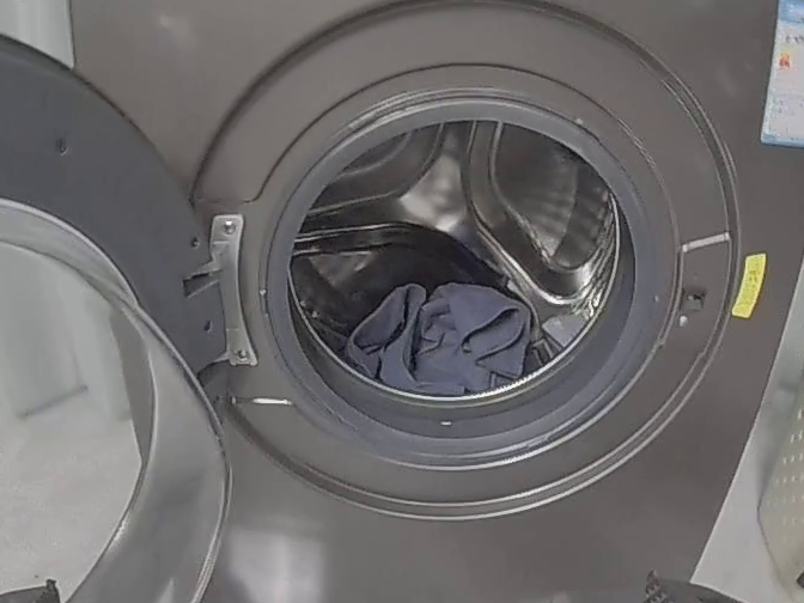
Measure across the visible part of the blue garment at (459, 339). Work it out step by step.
True size ~ 20.2 cm
Edge pixels: (349, 339), (530, 339)
Apparent size = 530 - 349 = 181 px
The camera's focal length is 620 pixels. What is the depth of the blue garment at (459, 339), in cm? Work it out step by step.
Distance = focal length * true size / apparent size = 620 * 20.2 / 181 = 69.2 cm
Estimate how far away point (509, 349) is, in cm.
67.7
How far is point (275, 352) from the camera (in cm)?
51.3
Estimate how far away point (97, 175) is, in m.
0.338
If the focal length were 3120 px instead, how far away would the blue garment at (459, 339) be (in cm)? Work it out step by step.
Distance = focal length * true size / apparent size = 3120 * 20.2 / 181 = 348.2 cm
